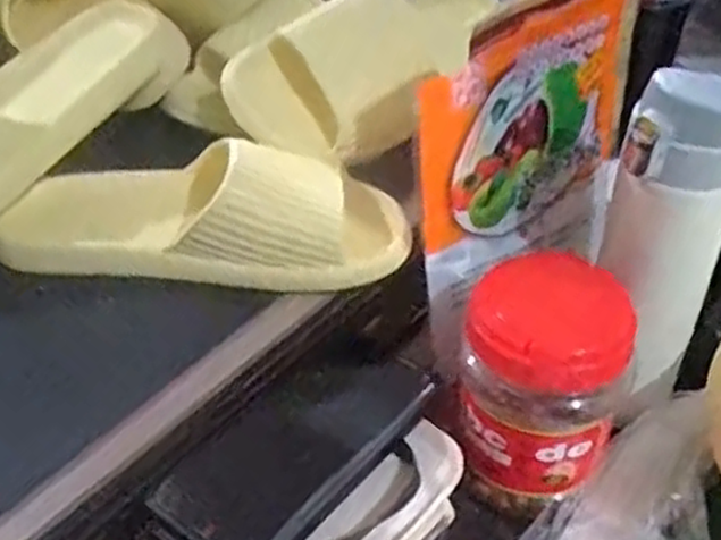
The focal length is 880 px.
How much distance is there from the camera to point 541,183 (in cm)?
54.6

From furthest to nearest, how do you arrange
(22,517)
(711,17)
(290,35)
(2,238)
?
1. (711,17)
2. (290,35)
3. (2,238)
4. (22,517)

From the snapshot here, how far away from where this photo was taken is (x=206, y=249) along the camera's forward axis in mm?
495

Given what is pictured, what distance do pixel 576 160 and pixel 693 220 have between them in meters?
0.110

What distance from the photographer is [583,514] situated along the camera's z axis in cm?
47.6

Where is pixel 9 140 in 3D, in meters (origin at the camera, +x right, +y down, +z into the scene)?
(-0.199, -0.074, 0.505)

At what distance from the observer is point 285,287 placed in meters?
0.504

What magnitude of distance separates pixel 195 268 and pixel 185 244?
17 mm

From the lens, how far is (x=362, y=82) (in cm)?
60.3

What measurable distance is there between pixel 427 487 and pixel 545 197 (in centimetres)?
20.4

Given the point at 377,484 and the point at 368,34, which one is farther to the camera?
the point at 368,34

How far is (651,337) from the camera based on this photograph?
1.628 feet

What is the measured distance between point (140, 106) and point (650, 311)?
1.130 feet

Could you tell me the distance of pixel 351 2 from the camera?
0.580 metres

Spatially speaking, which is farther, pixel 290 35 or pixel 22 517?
pixel 290 35

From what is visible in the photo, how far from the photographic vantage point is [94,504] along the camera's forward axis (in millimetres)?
423

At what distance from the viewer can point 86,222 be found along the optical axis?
0.542 meters

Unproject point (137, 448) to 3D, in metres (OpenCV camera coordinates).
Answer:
(-0.110, 0.088, 0.439)

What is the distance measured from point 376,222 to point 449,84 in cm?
9.5

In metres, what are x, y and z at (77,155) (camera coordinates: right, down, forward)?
(-0.177, -0.071, 0.555)

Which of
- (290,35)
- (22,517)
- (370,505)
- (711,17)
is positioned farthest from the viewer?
(711,17)

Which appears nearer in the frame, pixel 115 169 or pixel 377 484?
pixel 377 484

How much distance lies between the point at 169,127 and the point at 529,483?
0.335 m
